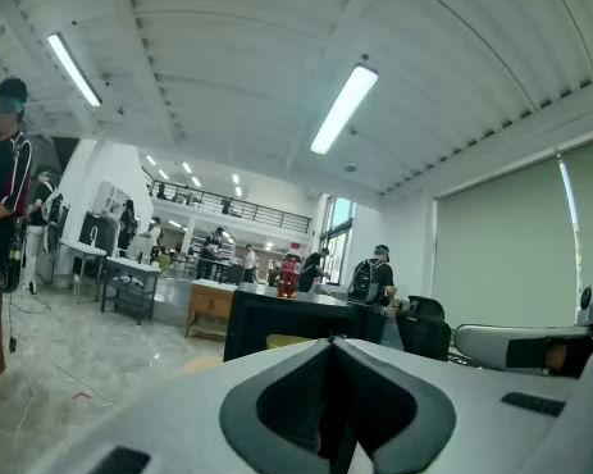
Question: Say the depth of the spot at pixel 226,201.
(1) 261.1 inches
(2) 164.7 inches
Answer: (2) 164.7 inches

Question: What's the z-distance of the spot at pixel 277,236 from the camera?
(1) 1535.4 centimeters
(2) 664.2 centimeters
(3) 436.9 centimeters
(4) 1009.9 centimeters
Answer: (3) 436.9 centimeters

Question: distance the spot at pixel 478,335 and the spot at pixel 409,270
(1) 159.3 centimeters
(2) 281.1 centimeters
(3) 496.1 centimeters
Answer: (2) 281.1 centimeters

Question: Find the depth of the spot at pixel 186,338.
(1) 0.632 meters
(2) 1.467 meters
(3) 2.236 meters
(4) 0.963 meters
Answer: (3) 2.236 meters

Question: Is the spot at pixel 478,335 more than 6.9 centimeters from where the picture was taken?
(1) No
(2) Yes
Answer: (2) Yes

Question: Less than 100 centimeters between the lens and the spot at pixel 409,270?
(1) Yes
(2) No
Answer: (2) No

